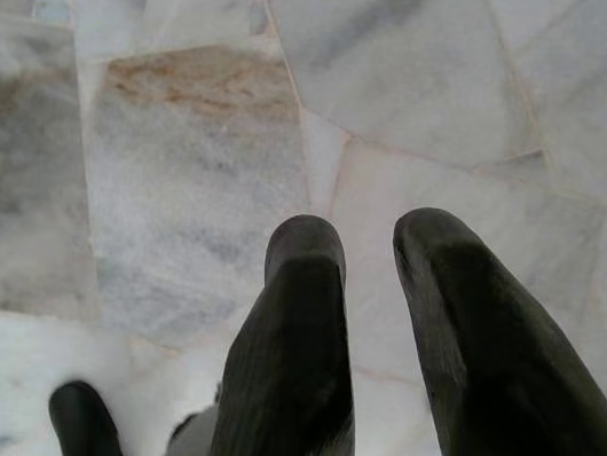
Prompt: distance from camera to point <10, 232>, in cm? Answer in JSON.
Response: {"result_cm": 66.4}

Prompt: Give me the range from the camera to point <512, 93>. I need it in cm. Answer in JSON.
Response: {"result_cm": 66.0}

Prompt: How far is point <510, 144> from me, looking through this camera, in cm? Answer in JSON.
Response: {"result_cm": 65.4}

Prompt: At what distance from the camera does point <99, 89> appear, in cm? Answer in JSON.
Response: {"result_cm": 67.5}

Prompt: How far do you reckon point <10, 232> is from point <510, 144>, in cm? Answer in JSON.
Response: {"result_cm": 72.3}

